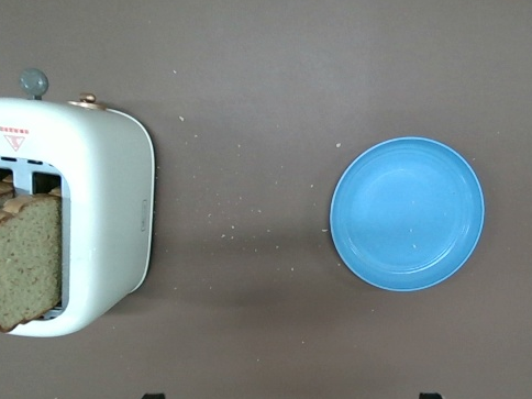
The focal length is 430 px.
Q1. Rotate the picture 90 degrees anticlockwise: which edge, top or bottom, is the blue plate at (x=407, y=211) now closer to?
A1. top

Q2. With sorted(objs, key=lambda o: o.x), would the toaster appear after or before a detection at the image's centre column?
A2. before

